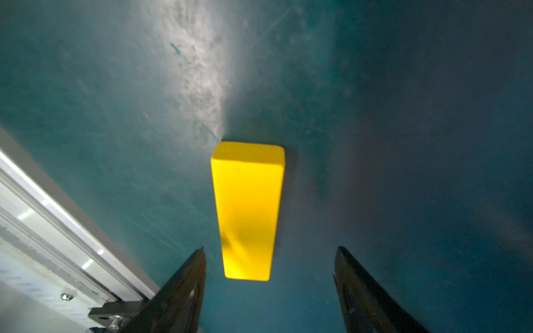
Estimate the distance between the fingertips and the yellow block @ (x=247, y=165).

About 5.4 cm.

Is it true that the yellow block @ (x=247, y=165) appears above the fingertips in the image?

Yes.

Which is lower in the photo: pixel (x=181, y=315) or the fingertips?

Pixel (x=181, y=315).

